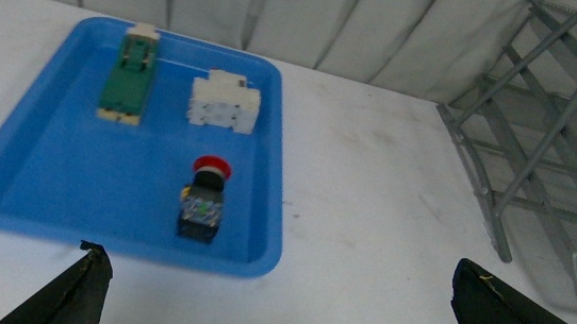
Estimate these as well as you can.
Would the blue tray seen at x=55, y=188 sit on the right once the photo is rotated through 180 degrees?
1) yes 2) no
1
If you swept your gaze across the photo from one side edge to the other, which edge, left or right, should you start from to reach the blue tray seen at x=55, y=188 as late as possible?
1) left 2) right
2
